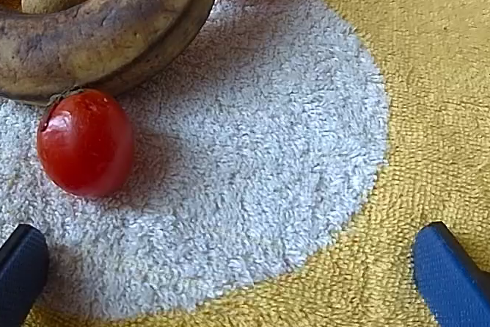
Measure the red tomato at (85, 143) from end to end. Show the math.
True size ≈ 2.8 cm
Edges: (63, 98), (111, 194)
Size in pixels = √((111 − 63)² + (194 − 98)²) = 107 px
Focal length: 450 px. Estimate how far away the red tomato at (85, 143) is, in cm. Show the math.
Distance = focal length × true size / size in pixels = 450 × 2.8 / 107 = 11.8 cm
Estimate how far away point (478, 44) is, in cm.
14.4
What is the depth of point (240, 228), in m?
0.113
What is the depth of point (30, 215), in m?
0.115
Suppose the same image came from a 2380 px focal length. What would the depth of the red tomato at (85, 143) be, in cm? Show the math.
Distance = focal length × true size / size in pixels = 2380 × 2.8 / 107 = 62.3 cm
